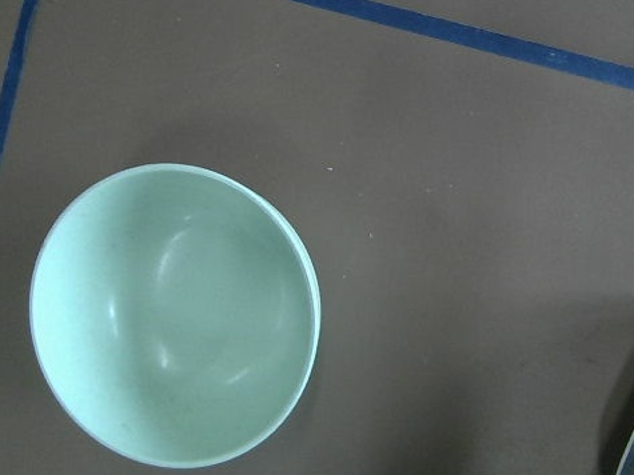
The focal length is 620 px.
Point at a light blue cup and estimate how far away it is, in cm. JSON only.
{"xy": [176, 303], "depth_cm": 32.3}
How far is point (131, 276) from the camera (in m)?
0.319
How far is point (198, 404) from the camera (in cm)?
31.1
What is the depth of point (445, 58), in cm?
30.9
